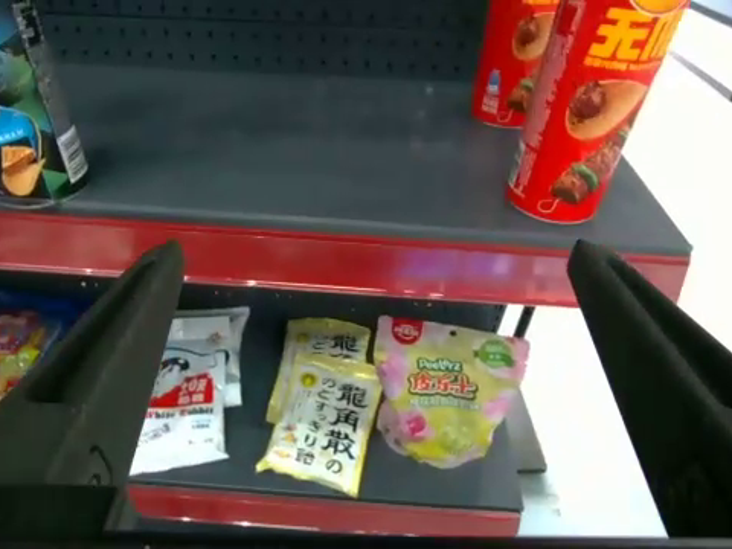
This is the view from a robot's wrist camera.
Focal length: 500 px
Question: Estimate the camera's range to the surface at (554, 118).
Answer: about 316 mm

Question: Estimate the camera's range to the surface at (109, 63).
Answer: about 562 mm

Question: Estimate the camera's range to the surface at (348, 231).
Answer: about 333 mm

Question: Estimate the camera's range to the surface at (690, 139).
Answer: about 2527 mm

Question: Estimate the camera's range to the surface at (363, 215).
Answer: about 344 mm

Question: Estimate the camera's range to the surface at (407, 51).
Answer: about 546 mm

